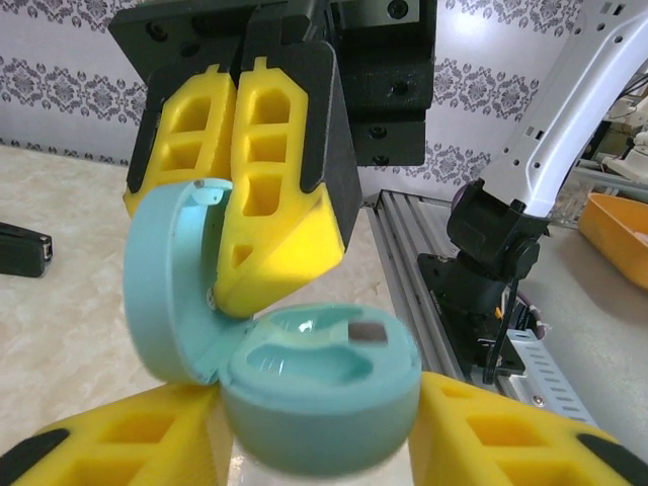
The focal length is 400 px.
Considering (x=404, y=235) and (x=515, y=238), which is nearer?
(x=515, y=238)

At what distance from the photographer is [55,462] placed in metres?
0.056

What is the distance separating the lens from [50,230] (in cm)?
44.4

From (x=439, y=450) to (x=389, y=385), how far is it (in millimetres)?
14

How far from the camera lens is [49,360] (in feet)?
1.015

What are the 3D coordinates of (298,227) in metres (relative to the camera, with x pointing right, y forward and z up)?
(-0.004, 0.093, 0.004)

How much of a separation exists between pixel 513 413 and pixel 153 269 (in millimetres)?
65

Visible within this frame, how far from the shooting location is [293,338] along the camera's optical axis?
0.085 metres

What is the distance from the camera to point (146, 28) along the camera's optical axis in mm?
118

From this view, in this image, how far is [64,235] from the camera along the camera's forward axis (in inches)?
17.41

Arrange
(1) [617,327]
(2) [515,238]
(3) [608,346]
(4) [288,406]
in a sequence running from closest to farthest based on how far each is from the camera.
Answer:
(4) [288,406], (2) [515,238], (3) [608,346], (1) [617,327]

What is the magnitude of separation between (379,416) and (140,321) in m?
0.041

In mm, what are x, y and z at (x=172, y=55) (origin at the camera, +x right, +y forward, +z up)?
(-45, 124, 60)

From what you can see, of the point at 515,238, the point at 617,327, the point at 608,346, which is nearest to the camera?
the point at 515,238

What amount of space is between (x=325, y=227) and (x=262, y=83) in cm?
4.0

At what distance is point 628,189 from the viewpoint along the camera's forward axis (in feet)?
3.465

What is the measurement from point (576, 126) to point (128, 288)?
1.259 ft

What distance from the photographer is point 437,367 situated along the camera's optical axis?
0.397 meters

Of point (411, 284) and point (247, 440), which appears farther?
point (411, 284)

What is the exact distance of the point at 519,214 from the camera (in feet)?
1.187

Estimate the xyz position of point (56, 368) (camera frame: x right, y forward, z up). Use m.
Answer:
(-0.202, 0.306, -0.094)

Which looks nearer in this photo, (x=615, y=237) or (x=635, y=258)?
(x=635, y=258)

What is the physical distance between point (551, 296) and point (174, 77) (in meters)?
0.579
